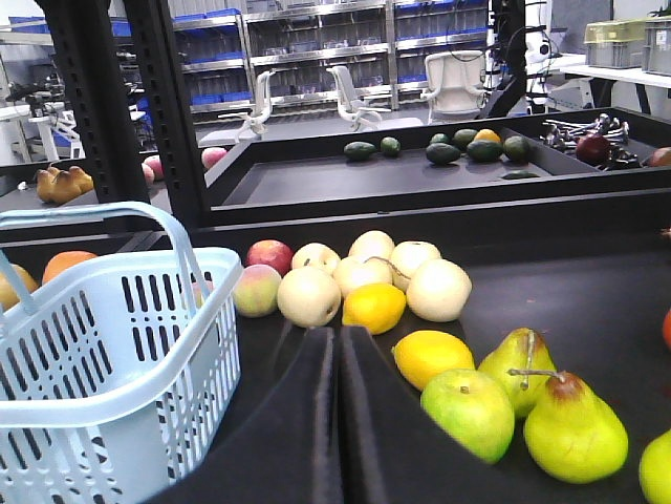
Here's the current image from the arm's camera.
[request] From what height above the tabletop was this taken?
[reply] The camera is at 376 mm.
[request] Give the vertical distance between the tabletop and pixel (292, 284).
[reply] Its height is 72 mm.
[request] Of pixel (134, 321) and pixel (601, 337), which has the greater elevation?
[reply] It's pixel (134, 321).
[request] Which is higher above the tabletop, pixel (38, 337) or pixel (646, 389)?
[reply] It's pixel (38, 337).
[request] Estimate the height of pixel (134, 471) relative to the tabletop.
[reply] Its height is 101 mm.
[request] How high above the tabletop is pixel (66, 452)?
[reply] It's 125 mm up.
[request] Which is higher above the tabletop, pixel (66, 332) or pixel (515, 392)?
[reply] Pixel (66, 332) is higher.
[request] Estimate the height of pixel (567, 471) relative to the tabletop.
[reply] It's 36 mm up.
